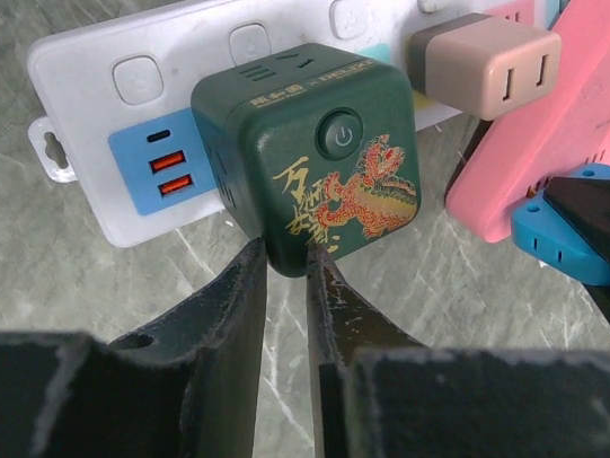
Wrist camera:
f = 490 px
Operator: If the photo is flipped horizontally, on which side of the white power strip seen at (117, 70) would the plug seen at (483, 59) appear: left or right?
Robot: left
Operator: Suppose a haze effect is added that grows stronger toward the top of the picture; which of the white power strip or the blue block seen at (546, 237) looks hazier?
Robot: the white power strip
Operator: If a caption for this image read 'the plug is on the right, the white power strip is on the left', would the caption contain an error?
Robot: no
Operator: Turn the image upside down: which of the plug or the blue block seen at (546, 237) would now appear lower?
Robot: the plug
